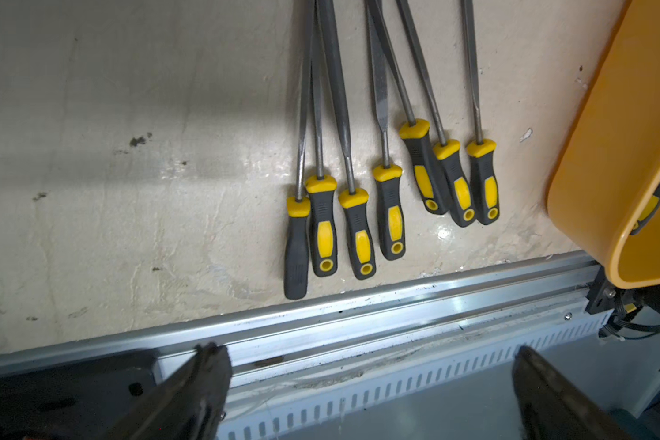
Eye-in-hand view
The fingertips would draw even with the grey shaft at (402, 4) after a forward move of 10.0 cm.
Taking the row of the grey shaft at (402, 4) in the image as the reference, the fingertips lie below it.
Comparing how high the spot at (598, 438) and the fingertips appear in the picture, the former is lower.
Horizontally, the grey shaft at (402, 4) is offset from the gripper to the right.
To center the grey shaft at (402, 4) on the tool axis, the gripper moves 1.5 cm right and 9.9 cm up.
